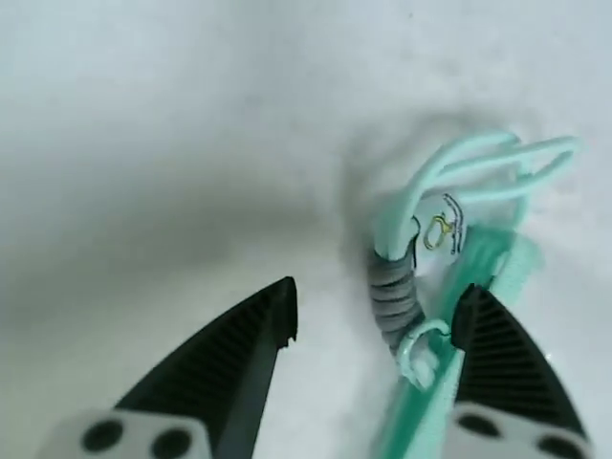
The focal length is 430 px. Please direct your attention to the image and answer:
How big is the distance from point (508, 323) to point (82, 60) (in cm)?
13.7

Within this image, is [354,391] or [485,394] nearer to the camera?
[485,394]

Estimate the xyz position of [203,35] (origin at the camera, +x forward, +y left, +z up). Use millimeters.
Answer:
(137, 36, 62)

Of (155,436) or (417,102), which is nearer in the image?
(155,436)

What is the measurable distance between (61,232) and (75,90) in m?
0.041

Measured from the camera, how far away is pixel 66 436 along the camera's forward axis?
73 millimetres

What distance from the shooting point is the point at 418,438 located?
0.155 metres

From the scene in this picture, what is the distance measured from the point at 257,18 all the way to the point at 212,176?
5.5 cm

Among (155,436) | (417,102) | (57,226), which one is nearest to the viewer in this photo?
(155,436)

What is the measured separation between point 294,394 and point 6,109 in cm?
12.1

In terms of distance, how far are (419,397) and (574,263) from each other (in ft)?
0.308

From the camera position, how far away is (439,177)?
16.5 centimetres

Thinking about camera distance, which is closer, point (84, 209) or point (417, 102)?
point (84, 209)

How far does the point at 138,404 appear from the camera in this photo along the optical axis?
82 mm

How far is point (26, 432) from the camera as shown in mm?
118

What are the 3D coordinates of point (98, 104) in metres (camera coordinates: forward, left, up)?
(0.126, 0.063, 0.037)

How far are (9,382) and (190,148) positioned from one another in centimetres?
8.2

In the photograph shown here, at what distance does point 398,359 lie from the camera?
0.514ft

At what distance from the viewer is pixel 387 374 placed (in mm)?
157

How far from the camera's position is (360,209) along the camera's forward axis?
15.5 cm

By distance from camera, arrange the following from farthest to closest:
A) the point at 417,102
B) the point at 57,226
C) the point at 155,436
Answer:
the point at 417,102 → the point at 57,226 → the point at 155,436

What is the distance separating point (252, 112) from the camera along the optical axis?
0.466 feet

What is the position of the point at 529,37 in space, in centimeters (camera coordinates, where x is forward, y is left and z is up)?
(18.5, -9.1, 8.2)
